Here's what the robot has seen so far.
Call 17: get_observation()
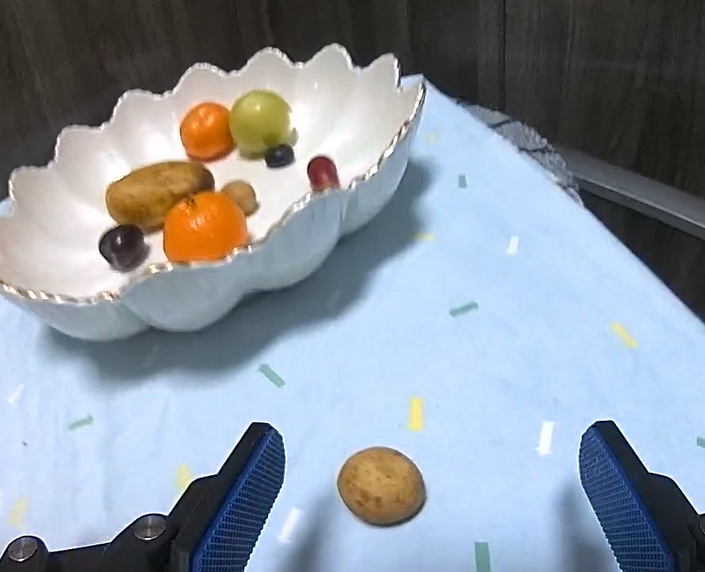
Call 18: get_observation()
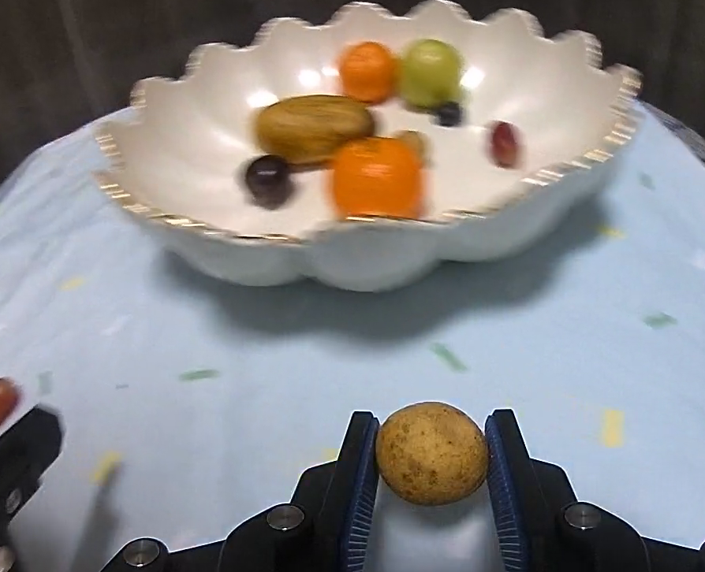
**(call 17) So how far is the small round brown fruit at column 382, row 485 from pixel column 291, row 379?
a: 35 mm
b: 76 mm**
b: 76 mm

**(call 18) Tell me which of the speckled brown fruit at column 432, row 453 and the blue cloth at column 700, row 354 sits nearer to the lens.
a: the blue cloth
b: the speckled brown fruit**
b: the speckled brown fruit

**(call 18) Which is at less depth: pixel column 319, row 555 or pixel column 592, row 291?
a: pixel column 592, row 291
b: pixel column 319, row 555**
b: pixel column 319, row 555

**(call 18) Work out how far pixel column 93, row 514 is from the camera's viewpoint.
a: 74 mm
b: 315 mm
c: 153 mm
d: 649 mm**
c: 153 mm

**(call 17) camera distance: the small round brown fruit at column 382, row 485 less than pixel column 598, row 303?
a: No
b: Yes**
b: Yes

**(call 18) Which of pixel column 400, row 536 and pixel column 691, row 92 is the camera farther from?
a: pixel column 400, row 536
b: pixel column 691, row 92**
b: pixel column 691, row 92

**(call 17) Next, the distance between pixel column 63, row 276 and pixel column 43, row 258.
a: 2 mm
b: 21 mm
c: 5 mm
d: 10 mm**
b: 21 mm

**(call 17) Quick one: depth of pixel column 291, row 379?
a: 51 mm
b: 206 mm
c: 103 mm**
b: 206 mm

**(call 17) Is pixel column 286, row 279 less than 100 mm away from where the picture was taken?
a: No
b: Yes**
a: No

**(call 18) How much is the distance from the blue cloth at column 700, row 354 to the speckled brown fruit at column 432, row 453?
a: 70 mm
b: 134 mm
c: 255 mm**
b: 134 mm

